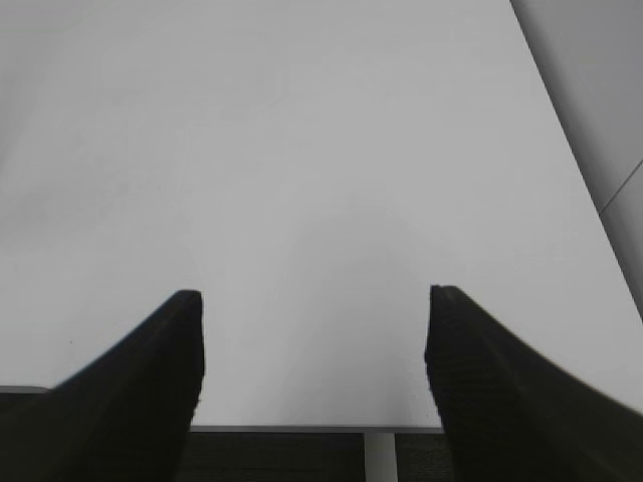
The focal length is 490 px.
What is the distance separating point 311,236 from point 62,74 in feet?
1.091

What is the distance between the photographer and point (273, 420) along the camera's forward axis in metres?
0.334

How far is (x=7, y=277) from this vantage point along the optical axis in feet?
1.266

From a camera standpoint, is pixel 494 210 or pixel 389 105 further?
pixel 389 105

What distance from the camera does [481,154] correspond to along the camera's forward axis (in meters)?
0.487

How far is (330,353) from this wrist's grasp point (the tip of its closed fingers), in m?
0.251

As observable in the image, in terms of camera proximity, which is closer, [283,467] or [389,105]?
[389,105]

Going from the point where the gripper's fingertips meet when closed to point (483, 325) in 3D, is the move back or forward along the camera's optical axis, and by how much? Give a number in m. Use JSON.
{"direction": "back", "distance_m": 0.024}

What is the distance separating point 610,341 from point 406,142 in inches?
9.70

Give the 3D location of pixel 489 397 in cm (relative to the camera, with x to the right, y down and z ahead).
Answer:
(2.9, 3.0, 8.6)

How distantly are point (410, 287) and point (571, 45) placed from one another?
368mm

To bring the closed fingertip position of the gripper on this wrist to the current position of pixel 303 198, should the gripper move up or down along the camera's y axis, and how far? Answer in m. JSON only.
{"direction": "up", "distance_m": 0.047}

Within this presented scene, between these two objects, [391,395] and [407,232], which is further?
[407,232]

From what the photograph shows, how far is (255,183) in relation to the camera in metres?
0.453

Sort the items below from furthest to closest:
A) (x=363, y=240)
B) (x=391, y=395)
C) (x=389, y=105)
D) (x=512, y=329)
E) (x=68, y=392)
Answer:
(x=389, y=105), (x=363, y=240), (x=512, y=329), (x=391, y=395), (x=68, y=392)

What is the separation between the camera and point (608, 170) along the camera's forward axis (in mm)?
496

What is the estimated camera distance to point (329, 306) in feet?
1.260

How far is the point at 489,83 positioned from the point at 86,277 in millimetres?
449

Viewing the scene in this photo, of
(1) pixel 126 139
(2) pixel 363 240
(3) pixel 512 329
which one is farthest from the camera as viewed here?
(1) pixel 126 139

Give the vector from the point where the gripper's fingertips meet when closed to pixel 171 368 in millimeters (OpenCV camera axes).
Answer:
(-28, 3, -26)

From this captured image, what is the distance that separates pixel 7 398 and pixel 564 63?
0.630m

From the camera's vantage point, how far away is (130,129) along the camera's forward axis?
486 mm

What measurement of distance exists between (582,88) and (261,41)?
361 millimetres

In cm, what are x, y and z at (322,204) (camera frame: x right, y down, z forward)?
(-0.2, -1.6, 44.2)

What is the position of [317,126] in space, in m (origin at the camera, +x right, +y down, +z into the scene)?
(-0.006, -0.098, 0.500)

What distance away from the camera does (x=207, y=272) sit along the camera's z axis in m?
0.396

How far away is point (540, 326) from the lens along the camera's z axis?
1.255ft
